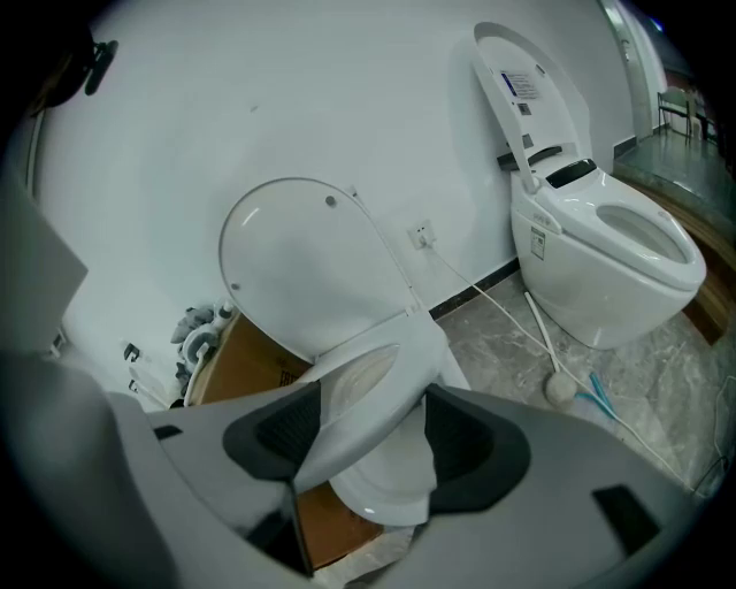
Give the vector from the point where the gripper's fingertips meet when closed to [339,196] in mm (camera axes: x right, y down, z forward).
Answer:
(-44, -223, 161)

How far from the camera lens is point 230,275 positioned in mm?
316

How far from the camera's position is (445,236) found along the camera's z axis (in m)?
0.588

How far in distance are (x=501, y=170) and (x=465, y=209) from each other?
0.217 metres

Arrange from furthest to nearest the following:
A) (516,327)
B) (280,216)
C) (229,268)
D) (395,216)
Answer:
(516,327), (395,216), (229,268), (280,216)

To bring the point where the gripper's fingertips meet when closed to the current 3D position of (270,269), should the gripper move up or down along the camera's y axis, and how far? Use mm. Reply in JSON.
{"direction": "up", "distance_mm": 108}

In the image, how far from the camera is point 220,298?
579 millimetres

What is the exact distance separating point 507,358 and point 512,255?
0.478 meters

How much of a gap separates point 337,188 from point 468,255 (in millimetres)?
606

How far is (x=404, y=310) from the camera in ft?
1.347

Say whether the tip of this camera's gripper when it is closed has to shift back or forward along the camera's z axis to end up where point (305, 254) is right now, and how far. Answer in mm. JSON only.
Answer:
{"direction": "forward", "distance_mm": 207}

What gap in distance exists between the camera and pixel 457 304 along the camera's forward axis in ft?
2.632

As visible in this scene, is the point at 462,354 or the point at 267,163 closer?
the point at 267,163

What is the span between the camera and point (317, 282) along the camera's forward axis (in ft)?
1.138

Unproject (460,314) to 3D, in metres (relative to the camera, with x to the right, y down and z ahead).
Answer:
(0.439, 0.087, 0.785)

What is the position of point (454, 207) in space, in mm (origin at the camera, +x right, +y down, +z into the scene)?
(293, -309, 529)

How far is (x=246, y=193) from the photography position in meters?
0.244

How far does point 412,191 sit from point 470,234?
11.59 inches

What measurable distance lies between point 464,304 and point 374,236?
0.699 meters

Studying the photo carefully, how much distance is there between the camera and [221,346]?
359mm

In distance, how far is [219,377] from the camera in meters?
0.303

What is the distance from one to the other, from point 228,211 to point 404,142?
0.560 metres

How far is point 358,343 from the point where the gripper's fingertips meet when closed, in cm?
32.6

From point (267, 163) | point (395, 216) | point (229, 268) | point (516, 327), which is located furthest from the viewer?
point (516, 327)

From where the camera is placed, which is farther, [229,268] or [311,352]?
[311,352]

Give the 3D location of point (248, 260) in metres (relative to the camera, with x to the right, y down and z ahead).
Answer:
(-0.244, -0.073, 0.305)

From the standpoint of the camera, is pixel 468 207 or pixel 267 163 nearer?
pixel 267 163
